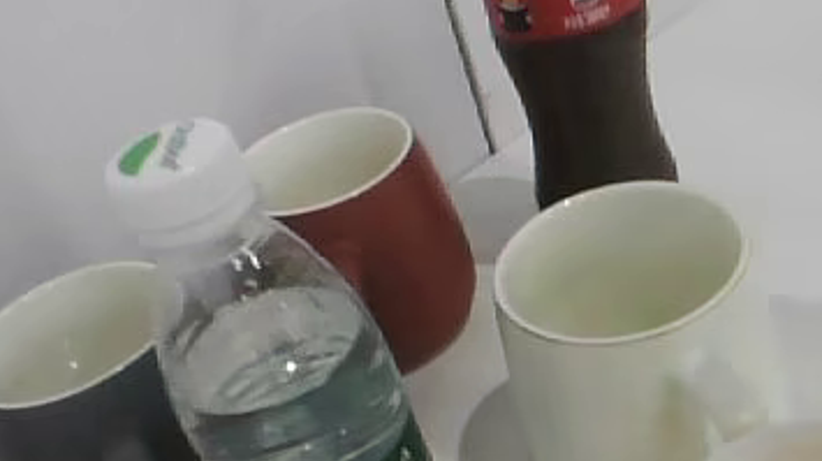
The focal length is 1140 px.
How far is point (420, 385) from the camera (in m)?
0.46
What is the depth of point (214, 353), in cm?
28.5
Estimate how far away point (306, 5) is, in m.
0.49
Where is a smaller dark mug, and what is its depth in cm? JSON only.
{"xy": [75, 394], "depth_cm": 35.4}
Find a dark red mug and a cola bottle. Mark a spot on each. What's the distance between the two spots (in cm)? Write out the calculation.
Dark red mug: at (376, 223), depth ≈ 42.9 cm
Cola bottle: at (559, 10), depth ≈ 40.7 cm
Offset across the image ≈ 10.0 cm
Depth offset = 42.9 − 40.7 = 2.2 cm
Total distance = √(offset across the image² + depth offset²) = √(10.0² + 2.2²) = 10.2 cm
